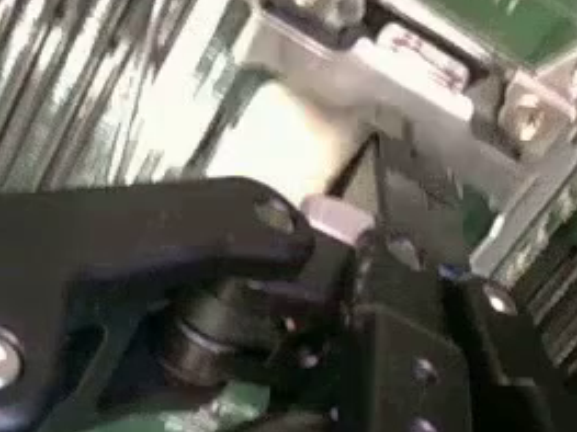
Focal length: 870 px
(1) Looking at this photo, would you say point (123, 47) is nearer to the camera than point (330, 290)? Reply YES or NO.
Solution: NO
(2) Point (150, 91) — depth? I need it in cm. A rough figure will do. Number only.
Solution: 17
(3) What's the z-distance of point (102, 38) from the camera? I need it in cm. A rough figure will do. Number only.
Solution: 16
(4) i need the depth for point (25, 126)
I need it in cm. A rough figure will do. Number only.
Solution: 17
(5) Pick the nearer of point (242, 211) and point (321, 112).
Solution: point (242, 211)
(6) How far is point (242, 211) to point (321, 112)? I need it in cm. A rough figure will do. Number only.
Solution: 5
